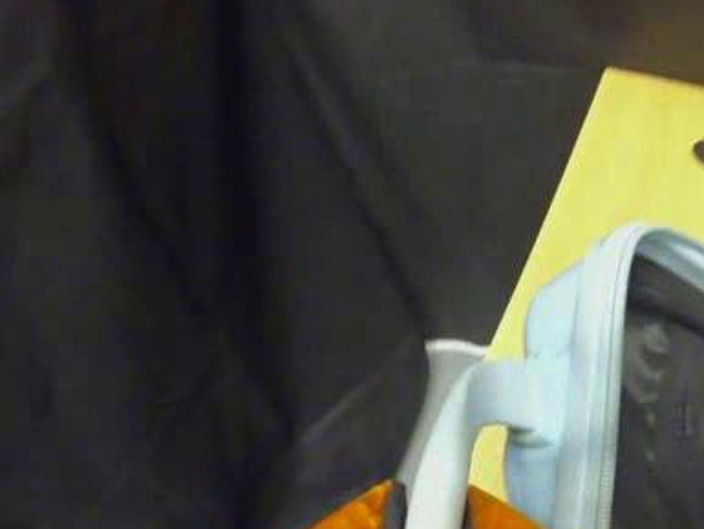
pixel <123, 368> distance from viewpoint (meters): 0.528
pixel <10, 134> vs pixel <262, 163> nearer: pixel <10, 134>
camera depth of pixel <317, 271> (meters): 0.816
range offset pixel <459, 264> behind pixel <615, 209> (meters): 0.474
